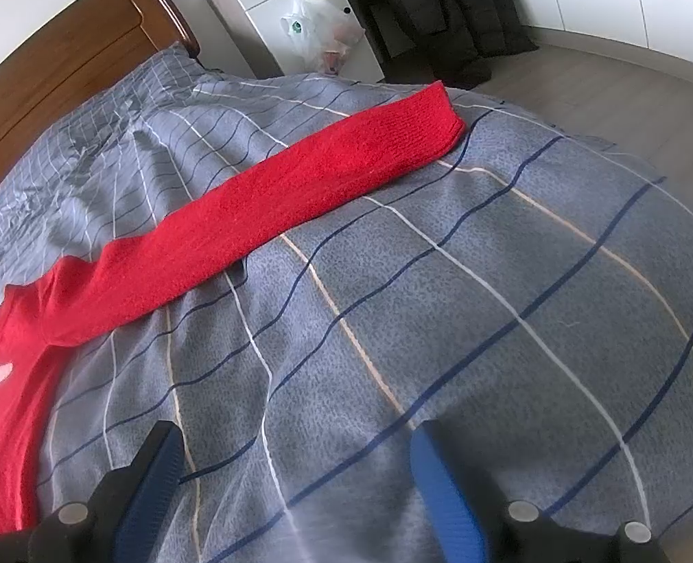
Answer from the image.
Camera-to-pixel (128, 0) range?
1.348 m
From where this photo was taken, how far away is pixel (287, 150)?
0.281 m
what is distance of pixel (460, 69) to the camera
1.515 m
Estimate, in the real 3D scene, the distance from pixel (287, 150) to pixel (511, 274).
0.190 m
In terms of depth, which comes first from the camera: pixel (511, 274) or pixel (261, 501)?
pixel (261, 501)
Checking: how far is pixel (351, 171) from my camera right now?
0.233 m
